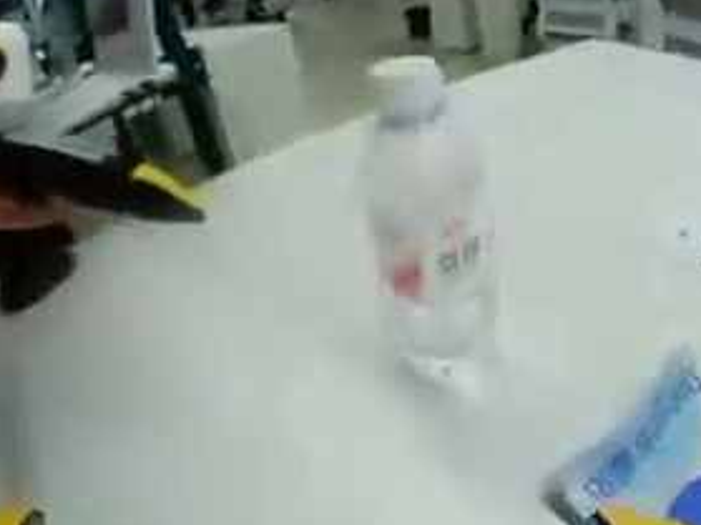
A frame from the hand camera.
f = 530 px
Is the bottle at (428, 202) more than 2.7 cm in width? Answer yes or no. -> Yes
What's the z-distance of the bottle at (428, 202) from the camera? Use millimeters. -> 229
